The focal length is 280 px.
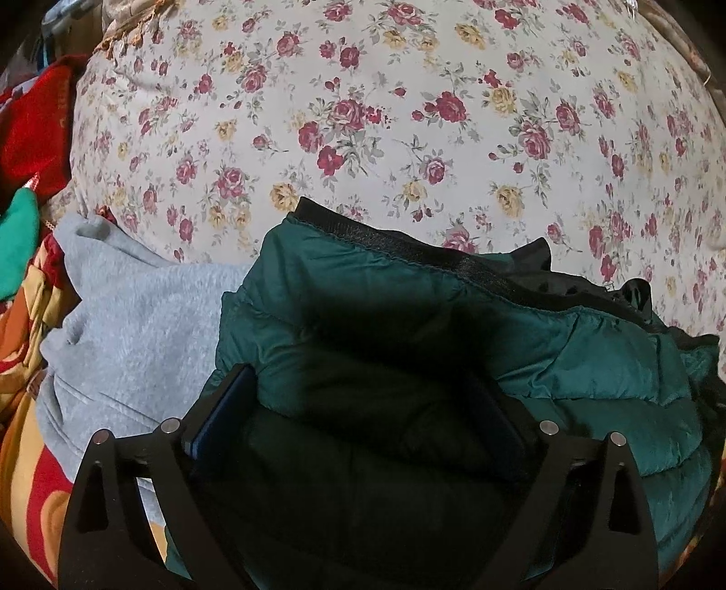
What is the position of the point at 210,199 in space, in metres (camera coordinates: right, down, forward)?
(-0.131, -0.087, 0.212)

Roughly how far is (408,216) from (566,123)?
0.552 feet

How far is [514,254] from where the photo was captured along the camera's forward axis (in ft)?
0.52

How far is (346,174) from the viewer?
0.633 feet

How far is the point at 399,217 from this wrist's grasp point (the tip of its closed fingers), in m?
0.12

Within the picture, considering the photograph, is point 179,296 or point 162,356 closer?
point 162,356

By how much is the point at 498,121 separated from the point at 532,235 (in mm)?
93

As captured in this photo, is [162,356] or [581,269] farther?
[581,269]

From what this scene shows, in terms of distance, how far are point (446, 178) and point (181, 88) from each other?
0.31 metres

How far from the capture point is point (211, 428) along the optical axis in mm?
73

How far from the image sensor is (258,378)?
0.372 ft

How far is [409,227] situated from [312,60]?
0.17 m

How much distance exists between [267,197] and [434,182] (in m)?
0.13

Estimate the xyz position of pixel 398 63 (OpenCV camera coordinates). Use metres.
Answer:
(0.030, -0.182, 0.160)

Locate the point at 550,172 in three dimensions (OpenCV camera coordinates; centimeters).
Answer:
(15.2, -9.9, 16.9)

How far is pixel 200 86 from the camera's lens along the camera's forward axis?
202 mm

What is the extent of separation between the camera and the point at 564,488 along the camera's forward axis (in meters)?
0.04

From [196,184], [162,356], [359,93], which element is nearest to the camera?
[162,356]

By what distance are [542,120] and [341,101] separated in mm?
164

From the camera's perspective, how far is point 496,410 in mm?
82

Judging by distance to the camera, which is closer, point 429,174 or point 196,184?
point 429,174

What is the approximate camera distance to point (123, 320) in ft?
0.55

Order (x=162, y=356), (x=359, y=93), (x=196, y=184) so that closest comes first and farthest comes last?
1. (x=162, y=356)
2. (x=359, y=93)
3. (x=196, y=184)

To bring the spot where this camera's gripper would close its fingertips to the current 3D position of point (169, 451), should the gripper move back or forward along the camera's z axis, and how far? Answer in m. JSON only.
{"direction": "back", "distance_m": 0.074}

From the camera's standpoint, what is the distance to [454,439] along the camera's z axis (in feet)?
0.31

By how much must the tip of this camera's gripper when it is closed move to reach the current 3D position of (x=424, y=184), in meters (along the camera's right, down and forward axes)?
(0.047, -0.116, 0.057)

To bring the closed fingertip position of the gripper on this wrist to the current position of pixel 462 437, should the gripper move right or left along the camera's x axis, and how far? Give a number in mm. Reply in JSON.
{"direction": "right", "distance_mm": 40}
